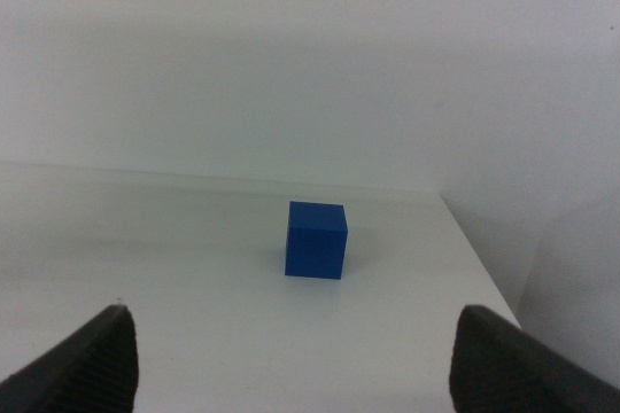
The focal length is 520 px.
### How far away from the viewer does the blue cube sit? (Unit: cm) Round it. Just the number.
44

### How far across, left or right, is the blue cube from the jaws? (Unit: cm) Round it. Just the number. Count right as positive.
+3

